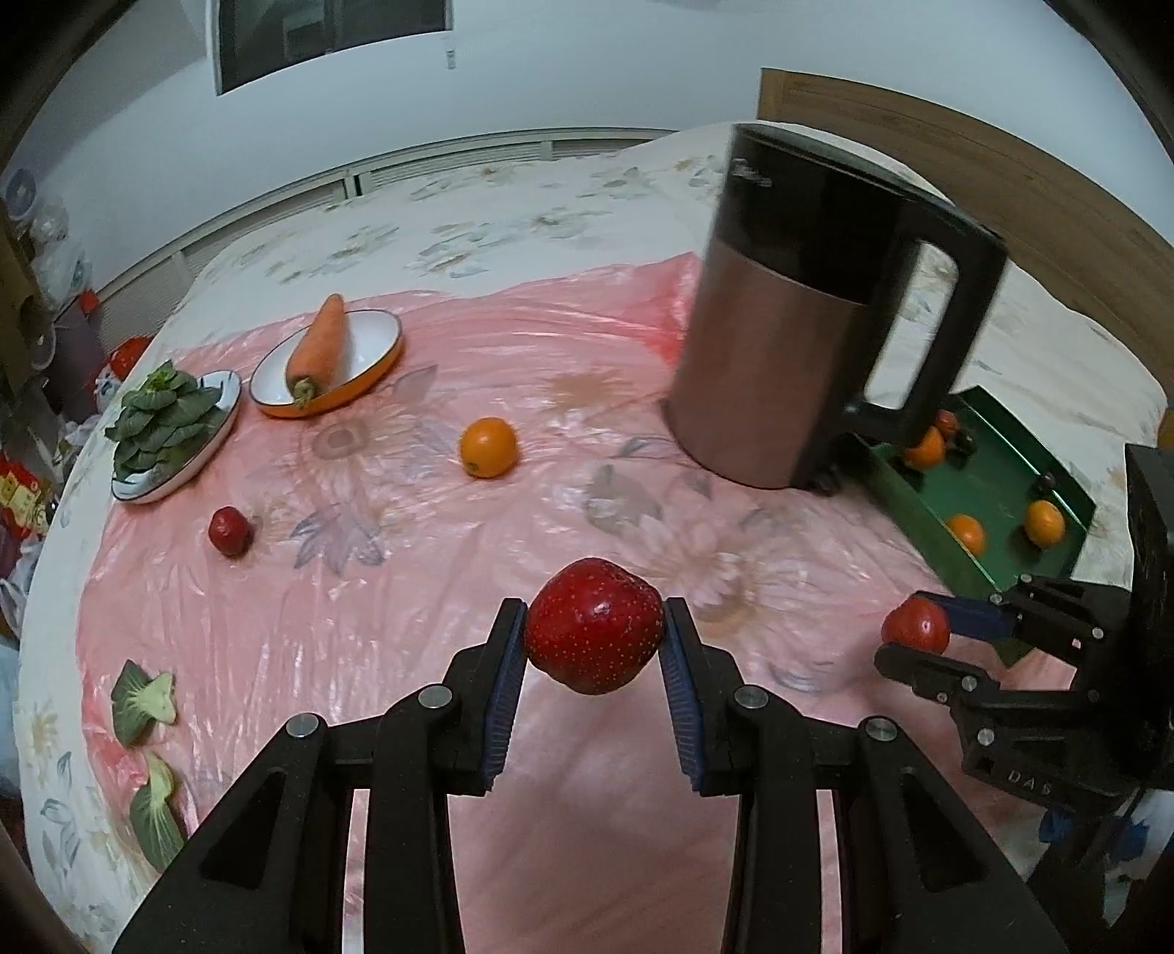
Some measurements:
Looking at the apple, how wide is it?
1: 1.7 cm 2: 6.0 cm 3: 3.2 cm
3: 3.2 cm
